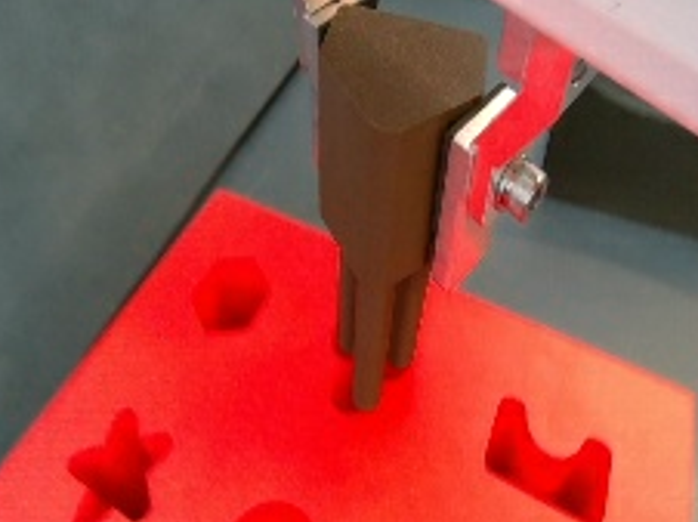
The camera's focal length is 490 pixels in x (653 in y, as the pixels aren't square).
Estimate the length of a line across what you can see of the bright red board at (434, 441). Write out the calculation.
Physical size ≈ 25.0 cm
Edges: (26, 441), (690, 441)
Size in pixels = 690 - 26 = 664 px
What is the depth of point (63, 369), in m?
0.252
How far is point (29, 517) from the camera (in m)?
0.171
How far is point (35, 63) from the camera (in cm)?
26.6
